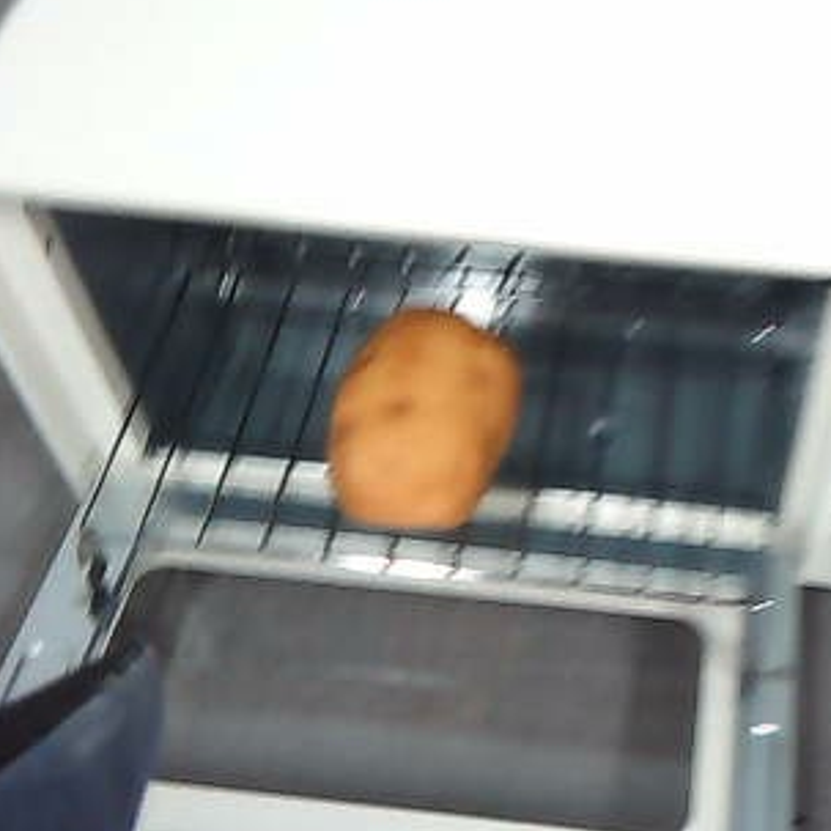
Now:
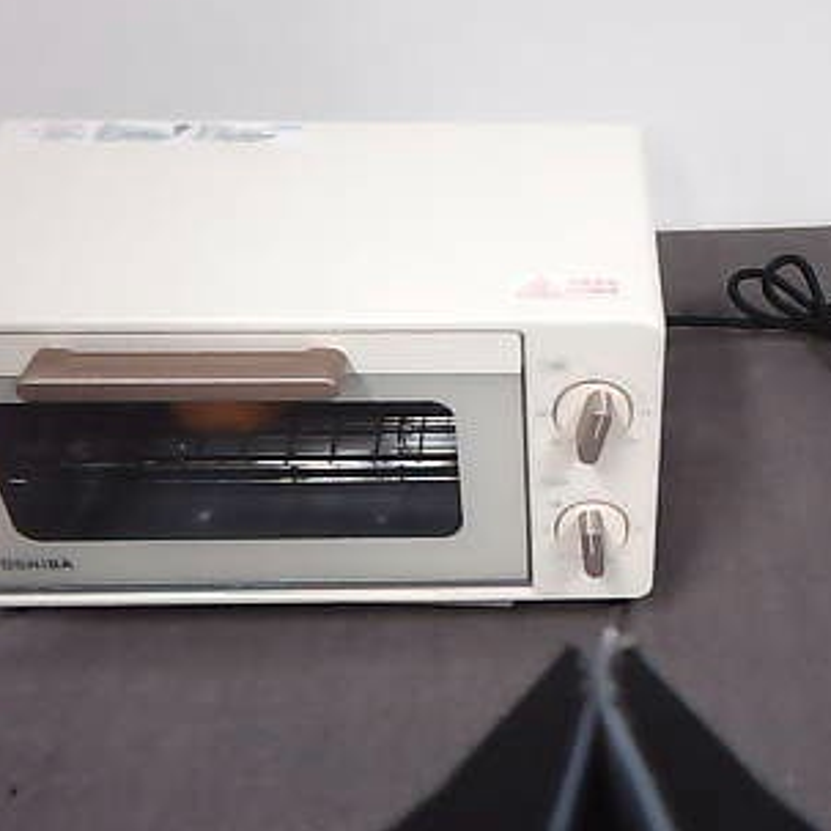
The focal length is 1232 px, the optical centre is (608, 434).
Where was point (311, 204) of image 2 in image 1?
[557, 17]
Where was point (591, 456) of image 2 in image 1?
out of view
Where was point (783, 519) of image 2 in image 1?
out of view
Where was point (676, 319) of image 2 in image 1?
out of view
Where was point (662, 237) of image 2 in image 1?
out of view
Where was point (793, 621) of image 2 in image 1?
out of view
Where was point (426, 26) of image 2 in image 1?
out of view
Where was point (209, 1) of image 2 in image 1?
out of view
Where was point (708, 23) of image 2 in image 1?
out of view
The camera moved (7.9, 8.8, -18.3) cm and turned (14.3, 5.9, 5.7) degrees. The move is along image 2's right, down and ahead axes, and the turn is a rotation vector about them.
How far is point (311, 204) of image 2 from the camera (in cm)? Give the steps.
Same point in image 1: (557, 17)
Lens distortion: small
Corrected for the turn = (557, 17) rotated by (-14.3, -5.9, -5.7) degrees = (409, 349)
Parallax in y = 349 - 204 = 145 px
Pixels from centre = 349 - 434 = -85 px
Depth = (focal length · move down - pixels from centre · move ahead) / parallax = (1232 · 8.8 - (-85) · (-18.3)) / 145 = (10841.6 - 1555.5) / 145 = 9286.1 / 145 = 64.0 cm
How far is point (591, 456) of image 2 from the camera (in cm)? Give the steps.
Same point in image 1: out of view, so can't triangulate
Depth ≈ 58.6 cm
